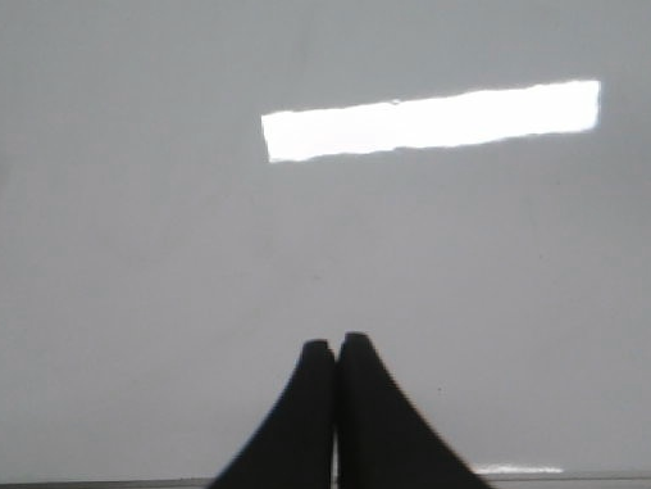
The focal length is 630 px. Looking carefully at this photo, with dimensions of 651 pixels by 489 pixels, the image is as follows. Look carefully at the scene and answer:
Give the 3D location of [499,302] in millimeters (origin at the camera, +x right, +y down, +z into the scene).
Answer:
(79, 26, 287)

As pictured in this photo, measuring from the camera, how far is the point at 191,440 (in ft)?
0.940

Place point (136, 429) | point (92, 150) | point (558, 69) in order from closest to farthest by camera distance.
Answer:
1. point (136, 429)
2. point (558, 69)
3. point (92, 150)

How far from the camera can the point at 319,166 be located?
31.7cm

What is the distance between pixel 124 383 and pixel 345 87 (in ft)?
0.595

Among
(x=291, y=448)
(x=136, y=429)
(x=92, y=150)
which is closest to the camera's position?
(x=291, y=448)

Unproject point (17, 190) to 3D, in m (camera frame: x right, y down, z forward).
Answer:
(-0.162, -0.029, 0.335)

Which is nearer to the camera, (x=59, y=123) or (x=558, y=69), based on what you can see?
(x=558, y=69)

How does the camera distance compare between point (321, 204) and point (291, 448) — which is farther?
point (321, 204)

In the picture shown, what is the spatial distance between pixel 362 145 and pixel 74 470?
0.657 feet

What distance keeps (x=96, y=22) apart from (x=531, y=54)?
0.796ft

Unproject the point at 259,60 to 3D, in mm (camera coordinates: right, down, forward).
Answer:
(-36, -100, 339)

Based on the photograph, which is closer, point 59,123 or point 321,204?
point 321,204

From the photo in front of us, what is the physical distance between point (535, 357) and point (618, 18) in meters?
0.181

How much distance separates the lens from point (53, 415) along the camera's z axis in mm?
298

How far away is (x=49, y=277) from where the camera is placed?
1.044 feet

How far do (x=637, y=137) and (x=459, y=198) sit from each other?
9.1cm

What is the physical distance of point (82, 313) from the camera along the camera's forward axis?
310mm

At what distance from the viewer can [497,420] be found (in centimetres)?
27.3

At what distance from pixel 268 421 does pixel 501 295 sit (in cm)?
21.9

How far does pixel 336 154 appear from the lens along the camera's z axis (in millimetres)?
318

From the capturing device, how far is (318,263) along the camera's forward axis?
0.303m

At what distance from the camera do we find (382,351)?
0.287m
